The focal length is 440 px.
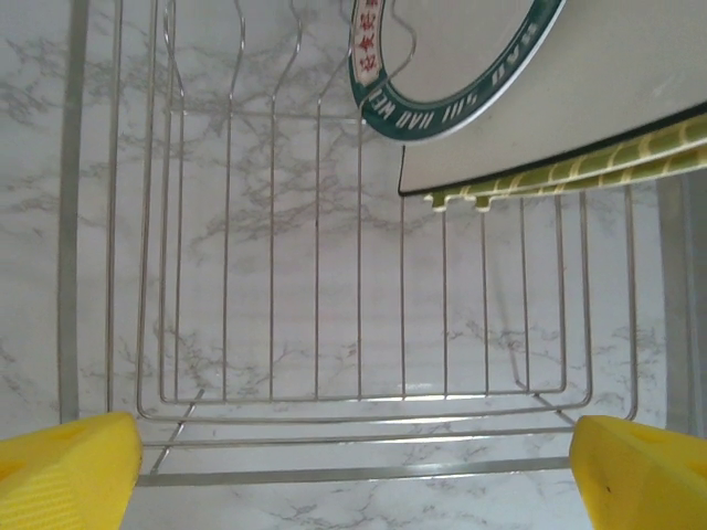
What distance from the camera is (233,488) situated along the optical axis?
0.995ft

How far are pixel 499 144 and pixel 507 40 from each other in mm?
52

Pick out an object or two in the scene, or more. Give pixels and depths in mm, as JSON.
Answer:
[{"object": "dish rack", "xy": [276, 330], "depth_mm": 315}, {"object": "round plate", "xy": [463, 99], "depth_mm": 236}, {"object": "yellow plate", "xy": [576, 171], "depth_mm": 227}, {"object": "white square plate", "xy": [576, 110], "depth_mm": 205}]

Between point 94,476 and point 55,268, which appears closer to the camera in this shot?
point 94,476

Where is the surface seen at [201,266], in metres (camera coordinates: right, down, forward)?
(-0.109, -0.001, 0.311)

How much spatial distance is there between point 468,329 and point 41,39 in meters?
0.377

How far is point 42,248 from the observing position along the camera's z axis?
0.299 m

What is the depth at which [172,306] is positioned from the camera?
1.007 feet

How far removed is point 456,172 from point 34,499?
0.244 metres

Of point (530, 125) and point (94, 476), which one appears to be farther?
point (530, 125)

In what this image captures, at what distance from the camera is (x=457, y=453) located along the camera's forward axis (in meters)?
0.325

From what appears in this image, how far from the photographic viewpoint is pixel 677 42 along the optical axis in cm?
16.8

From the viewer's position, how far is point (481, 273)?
1.102 ft

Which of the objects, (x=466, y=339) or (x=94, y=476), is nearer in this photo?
(x=94, y=476)

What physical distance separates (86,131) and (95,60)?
0.054 metres

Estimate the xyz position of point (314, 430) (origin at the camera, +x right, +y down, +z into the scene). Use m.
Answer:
(-0.028, 0.117, 0.313)

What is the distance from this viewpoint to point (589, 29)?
0.199 meters

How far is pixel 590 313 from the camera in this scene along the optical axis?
0.344 m
